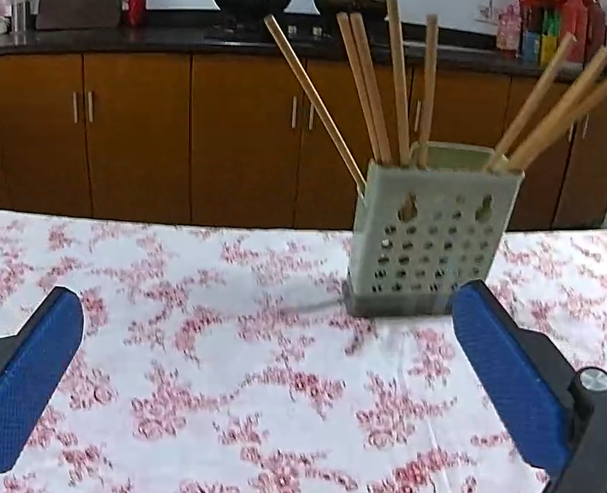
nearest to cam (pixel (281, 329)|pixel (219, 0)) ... Pixel (281, 329)
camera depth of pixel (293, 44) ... 1.36 m
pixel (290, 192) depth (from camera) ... 1.58 m
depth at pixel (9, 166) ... 1.40 m
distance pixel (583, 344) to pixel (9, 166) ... 1.75 m
